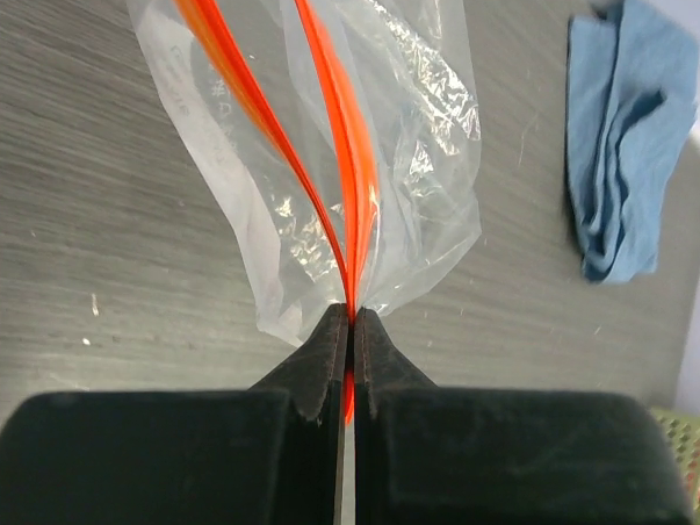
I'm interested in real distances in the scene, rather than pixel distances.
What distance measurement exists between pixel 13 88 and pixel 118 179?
0.052 m

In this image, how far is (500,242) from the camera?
398 millimetres

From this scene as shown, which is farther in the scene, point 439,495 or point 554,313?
point 554,313

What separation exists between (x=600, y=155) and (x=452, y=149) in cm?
19.5

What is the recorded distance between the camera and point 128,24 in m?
0.208

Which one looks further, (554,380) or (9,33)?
(554,380)

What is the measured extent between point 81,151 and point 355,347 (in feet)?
0.555

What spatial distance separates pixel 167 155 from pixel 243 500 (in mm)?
222

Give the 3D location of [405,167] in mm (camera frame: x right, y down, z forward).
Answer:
(38, -64, 307)

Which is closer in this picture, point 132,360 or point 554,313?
point 132,360

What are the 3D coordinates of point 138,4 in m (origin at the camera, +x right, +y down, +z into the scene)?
(-0.098, -0.120, 0.210)

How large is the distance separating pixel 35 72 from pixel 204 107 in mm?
70

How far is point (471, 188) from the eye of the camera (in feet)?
1.200

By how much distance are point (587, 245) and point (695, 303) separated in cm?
51.1

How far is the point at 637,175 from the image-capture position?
0.491 m

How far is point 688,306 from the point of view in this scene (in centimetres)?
72.8

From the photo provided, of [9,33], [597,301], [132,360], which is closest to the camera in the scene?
[9,33]

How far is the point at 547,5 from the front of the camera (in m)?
0.408

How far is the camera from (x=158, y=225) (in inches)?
8.88

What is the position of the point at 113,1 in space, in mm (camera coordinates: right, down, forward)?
(-107, -118, 204)

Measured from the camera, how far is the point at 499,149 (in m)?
0.384

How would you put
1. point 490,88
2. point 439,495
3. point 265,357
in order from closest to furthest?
point 439,495
point 265,357
point 490,88

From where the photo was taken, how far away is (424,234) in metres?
0.333
